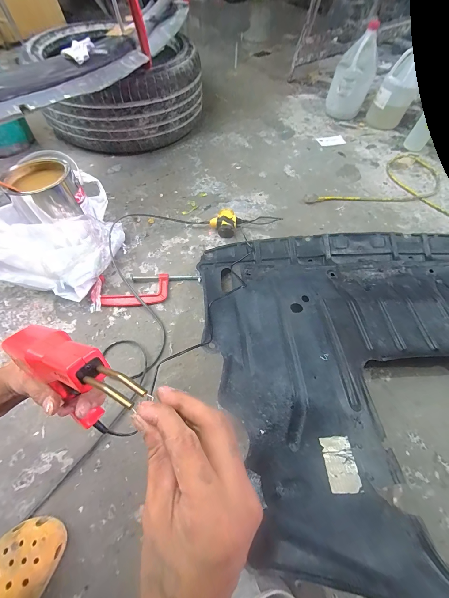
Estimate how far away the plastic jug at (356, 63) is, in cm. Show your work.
Edge pixels: (377, 18), (336, 119)
Physical size ≈ 50.0 cm
Size in pixels = √((377 - 336)² + (119 - 18)²) = 109 px
Focal length ≈ 250 px
Depth = focal length × physical size / size in pixels = 250 × 50.0 / 109 = 114.7 cm
